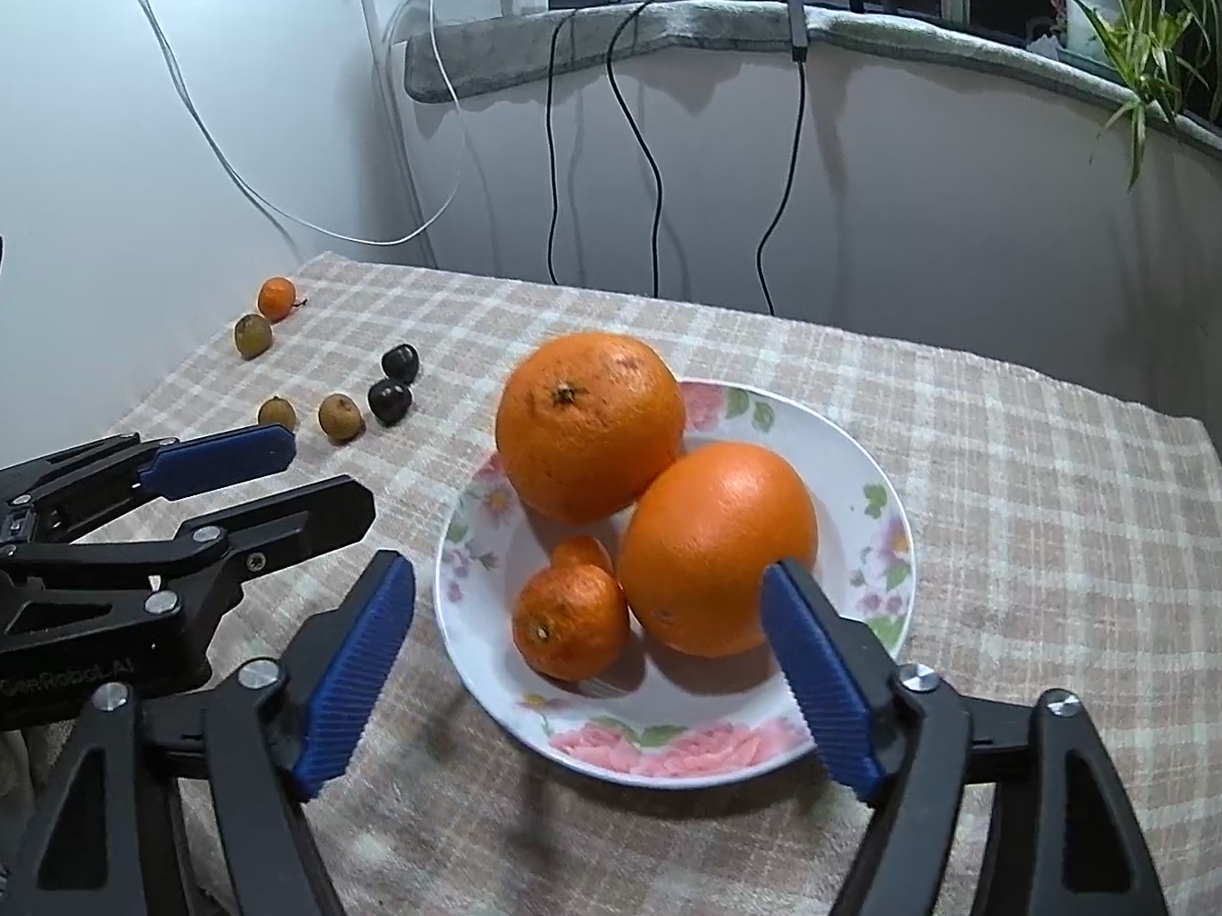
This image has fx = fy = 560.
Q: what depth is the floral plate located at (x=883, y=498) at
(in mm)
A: about 198 mm
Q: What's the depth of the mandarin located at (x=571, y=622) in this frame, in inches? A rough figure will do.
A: about 6 in
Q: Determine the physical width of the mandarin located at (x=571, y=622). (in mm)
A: about 38 mm
